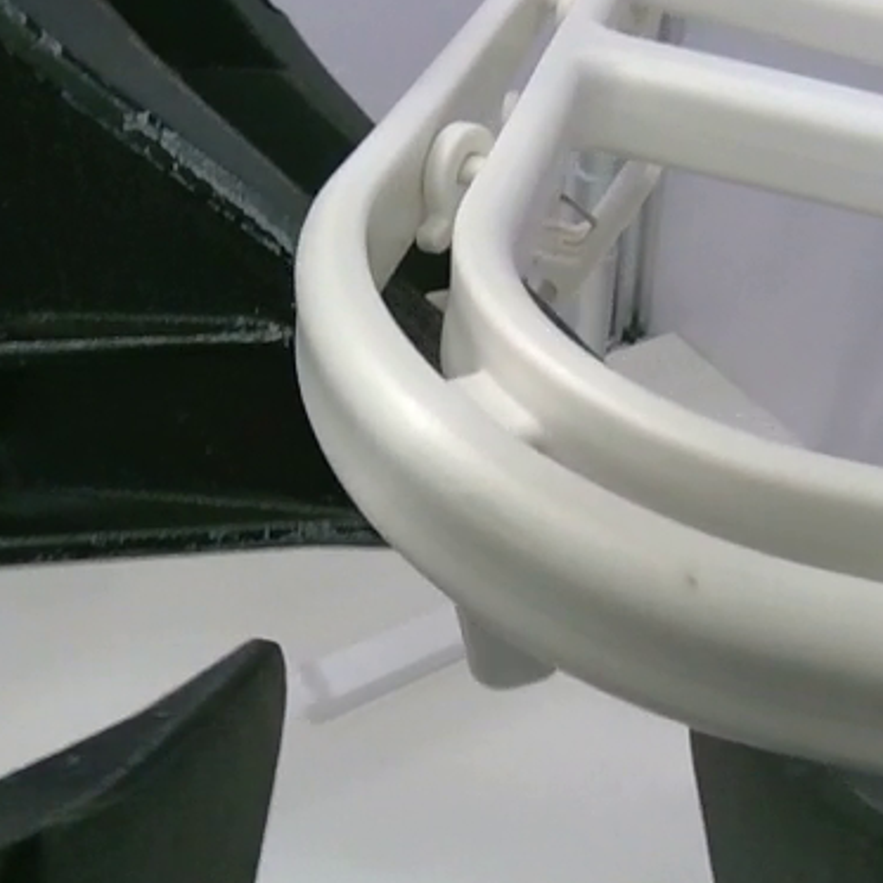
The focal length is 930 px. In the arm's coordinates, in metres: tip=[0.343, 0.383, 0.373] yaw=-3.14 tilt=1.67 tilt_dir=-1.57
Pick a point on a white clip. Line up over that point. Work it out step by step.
White clip: pixel (458, 152)
Spot straight below the gripper: (485, 663)
Gap right in the image ≈ -0.003 m
Gap up in the image ≈ 0.001 m
Image right, in the arm's axes = (cos(yaw), sin(yaw)) = (cos(-3.14), sin(-3.14)) = (-1.000, -0.002)
Image up, in the arm's axes = (-sin(yaw), cos(yaw)) = (0.002, -1.000)
Move = gap right * image right + gap up * image up = -0.003 * (-1.000, -0.002) + 0.001 * (0.002, -1.000) = (0.003, -0.001) m
New position = tip + move = (0.343, 0.383) + (0.003, -0.001) = (0.346, 0.382) m
Distance to move = sqrt(0.003^2 + (-0.001)^2) = 0.003 m
Already lined up (within 0.02 m)? 0.003 < 0.02, so yes
